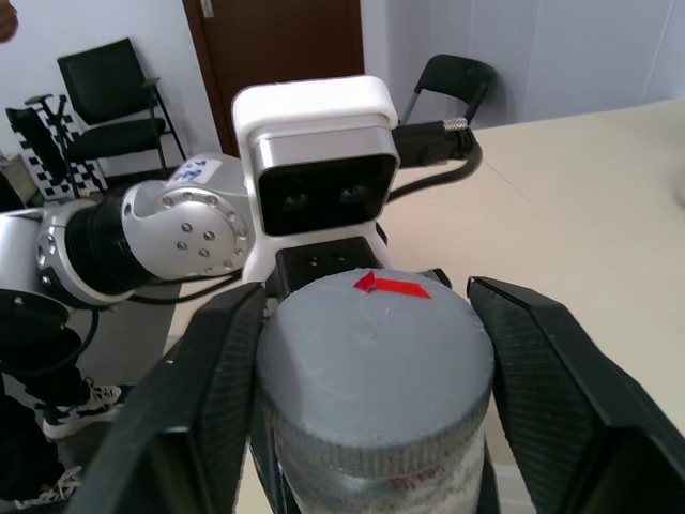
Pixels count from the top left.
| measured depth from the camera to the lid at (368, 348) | 8 centimeters |
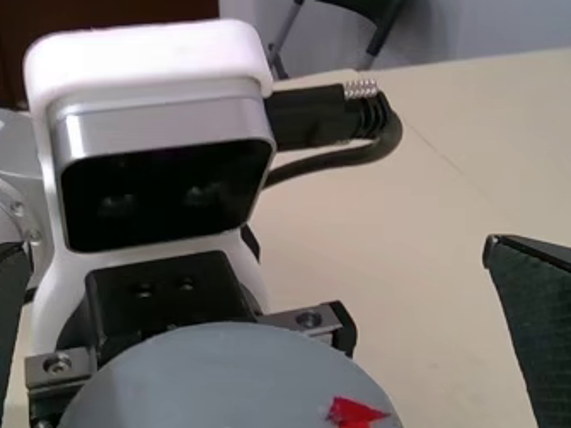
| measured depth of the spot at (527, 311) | 10 centimeters |
